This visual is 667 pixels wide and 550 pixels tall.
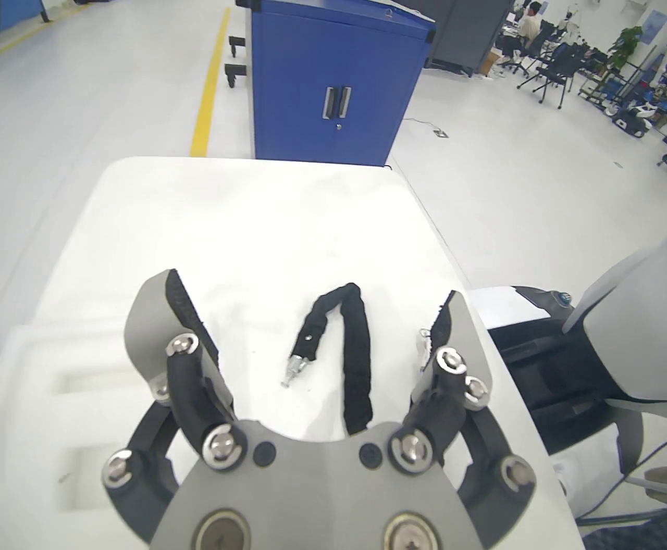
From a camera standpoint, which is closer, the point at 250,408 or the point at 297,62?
the point at 250,408

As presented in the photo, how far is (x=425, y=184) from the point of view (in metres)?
1.738

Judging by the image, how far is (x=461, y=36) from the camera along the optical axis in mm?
3201

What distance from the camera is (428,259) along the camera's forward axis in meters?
0.432

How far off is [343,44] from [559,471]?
1300 mm

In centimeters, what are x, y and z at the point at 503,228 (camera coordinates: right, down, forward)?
(120.5, -33.1, 159.0)

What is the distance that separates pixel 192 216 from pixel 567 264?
211.2cm

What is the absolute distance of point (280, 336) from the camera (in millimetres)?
314

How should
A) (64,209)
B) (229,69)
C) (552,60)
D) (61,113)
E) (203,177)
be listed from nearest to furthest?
(203,177) < (64,209) < (61,113) < (229,69) < (552,60)

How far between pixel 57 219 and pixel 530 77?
7.228 meters

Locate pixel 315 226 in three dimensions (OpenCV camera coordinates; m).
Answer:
(-0.008, -0.093, 0.436)

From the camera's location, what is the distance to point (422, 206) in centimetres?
158.2

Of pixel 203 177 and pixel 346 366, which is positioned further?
pixel 203 177

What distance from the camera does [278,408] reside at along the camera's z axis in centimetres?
26.6

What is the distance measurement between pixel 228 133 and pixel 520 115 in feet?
12.197

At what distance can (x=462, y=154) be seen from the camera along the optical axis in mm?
2109

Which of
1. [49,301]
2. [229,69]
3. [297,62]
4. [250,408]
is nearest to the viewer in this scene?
[250,408]

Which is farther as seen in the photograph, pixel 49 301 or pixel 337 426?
pixel 49 301

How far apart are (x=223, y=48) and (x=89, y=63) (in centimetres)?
134.6

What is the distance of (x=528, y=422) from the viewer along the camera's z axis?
11.54 inches

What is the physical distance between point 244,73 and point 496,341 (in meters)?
2.670

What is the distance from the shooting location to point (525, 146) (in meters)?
2.465

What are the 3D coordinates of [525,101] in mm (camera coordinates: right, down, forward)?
(3142, -2715, 3513)
